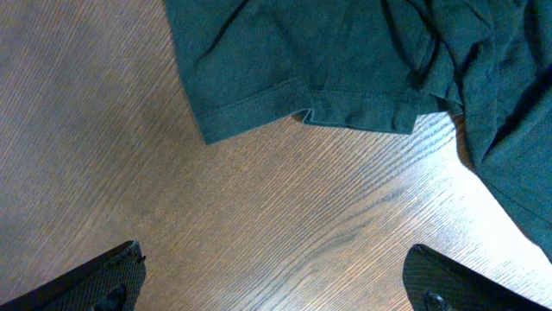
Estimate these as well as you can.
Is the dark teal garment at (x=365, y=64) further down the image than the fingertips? No.
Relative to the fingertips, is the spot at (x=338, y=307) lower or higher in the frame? Lower.
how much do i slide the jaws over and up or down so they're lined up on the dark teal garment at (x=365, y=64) Right by 0.064 m, then up by 0.047 m.
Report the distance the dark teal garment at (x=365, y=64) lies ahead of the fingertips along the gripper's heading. 0.133 m.
